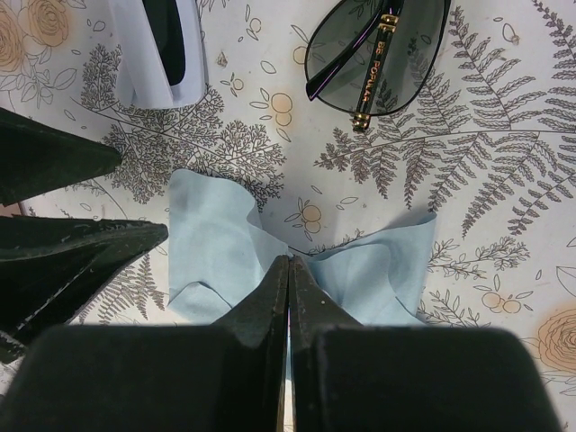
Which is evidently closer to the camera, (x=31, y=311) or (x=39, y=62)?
(x=31, y=311)

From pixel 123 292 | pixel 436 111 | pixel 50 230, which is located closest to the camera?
pixel 50 230

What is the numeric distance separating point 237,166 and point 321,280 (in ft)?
0.262

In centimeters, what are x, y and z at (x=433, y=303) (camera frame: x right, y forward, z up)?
(7.8, 19.4, -4.6)

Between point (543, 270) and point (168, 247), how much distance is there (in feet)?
0.695

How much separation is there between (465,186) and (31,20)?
0.251 meters

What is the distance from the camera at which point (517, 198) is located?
0.164 meters

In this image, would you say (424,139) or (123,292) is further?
(123,292)

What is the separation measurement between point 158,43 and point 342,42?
0.297 feet

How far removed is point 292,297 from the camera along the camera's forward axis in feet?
0.323

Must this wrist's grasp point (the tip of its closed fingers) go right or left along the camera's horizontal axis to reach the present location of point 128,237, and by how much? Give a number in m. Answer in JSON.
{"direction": "left", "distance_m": 0.075}

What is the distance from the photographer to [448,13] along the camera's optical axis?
145 mm

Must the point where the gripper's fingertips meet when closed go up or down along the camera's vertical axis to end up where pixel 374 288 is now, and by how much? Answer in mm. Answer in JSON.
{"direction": "down", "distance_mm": 19}

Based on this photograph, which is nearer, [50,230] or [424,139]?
[50,230]

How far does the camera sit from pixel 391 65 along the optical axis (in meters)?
0.157

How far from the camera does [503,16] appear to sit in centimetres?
14.1

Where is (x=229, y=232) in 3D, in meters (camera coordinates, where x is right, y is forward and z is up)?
(-0.037, 0.212, -0.008)

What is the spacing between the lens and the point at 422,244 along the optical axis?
175mm

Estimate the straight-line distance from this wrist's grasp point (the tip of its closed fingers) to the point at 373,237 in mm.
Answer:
61

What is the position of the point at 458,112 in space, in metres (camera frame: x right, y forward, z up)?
(0.075, 0.158, 0.048)

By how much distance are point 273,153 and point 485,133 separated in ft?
0.334

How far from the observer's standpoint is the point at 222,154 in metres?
0.195

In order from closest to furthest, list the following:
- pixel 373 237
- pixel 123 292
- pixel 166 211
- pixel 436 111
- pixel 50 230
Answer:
pixel 50 230 < pixel 436 111 < pixel 373 237 < pixel 166 211 < pixel 123 292

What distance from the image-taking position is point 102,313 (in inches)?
10.61

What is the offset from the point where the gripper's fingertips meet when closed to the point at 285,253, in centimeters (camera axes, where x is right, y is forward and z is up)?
(-0.2, 5.7, 0.0)

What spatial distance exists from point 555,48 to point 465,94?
0.035 metres

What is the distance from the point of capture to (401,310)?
7.64 inches
